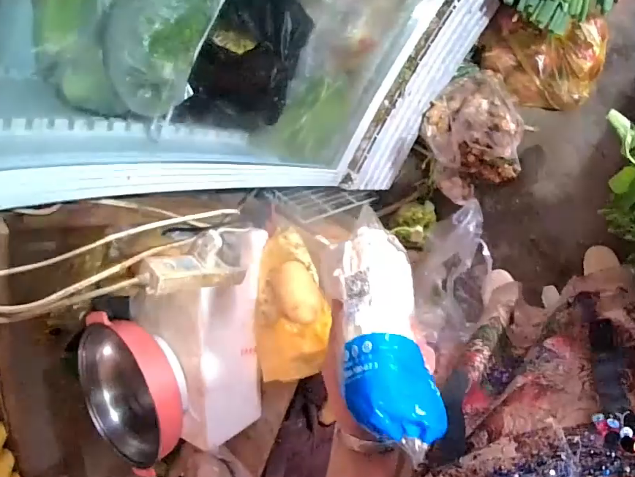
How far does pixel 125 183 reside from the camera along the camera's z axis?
0.60m

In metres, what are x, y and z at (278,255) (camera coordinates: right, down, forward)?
(-0.069, 0.028, 0.794)

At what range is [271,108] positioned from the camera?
68.4cm

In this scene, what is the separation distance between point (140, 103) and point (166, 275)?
0.22m

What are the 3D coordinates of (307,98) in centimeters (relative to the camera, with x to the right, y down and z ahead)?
(-2.9, -23.2, 74.2)

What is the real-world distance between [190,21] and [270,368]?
614 millimetres

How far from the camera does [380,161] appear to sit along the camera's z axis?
1.00 m

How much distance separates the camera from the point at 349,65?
0.81 metres

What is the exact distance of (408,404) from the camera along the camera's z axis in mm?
279

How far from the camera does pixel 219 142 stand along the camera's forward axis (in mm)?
739

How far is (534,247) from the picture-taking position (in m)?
1.05

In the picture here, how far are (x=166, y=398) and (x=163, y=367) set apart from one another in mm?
48

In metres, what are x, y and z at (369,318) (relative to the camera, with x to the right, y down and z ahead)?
(0.036, 0.055, 0.312)

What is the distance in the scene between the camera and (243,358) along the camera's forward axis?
814 millimetres

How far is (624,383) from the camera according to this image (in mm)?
347

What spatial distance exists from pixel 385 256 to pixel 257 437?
746 mm
